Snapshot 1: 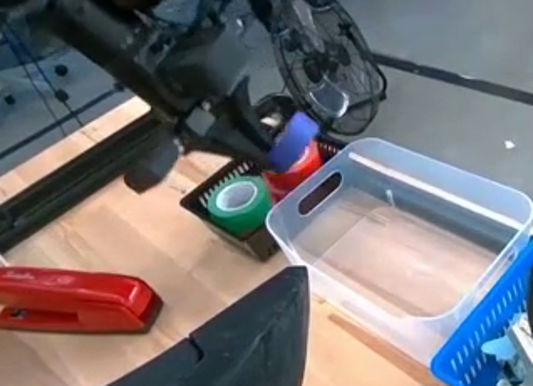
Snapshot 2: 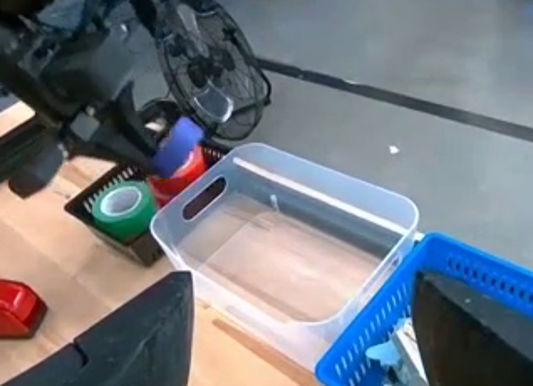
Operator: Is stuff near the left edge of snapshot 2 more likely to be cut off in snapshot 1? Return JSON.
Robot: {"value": "no"}
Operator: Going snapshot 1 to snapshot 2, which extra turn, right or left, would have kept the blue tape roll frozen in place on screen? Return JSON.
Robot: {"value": "left"}
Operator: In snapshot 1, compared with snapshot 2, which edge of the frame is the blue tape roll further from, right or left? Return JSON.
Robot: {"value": "left"}
